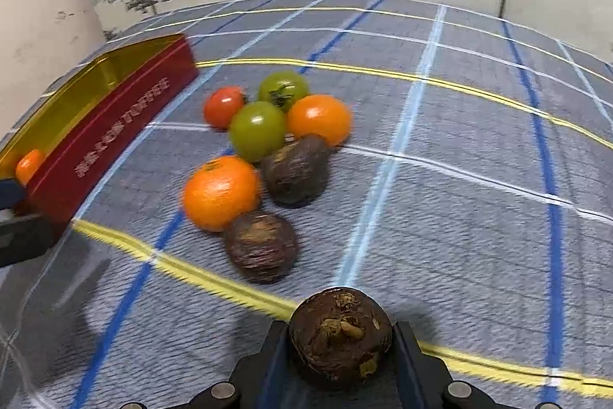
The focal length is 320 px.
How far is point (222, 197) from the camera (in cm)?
13.7
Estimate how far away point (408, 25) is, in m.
0.323
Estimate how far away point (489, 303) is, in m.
0.132
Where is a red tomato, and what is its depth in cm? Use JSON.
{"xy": [223, 105], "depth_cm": 19.0}
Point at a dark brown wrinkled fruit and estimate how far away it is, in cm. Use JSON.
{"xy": [340, 332], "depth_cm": 10.4}
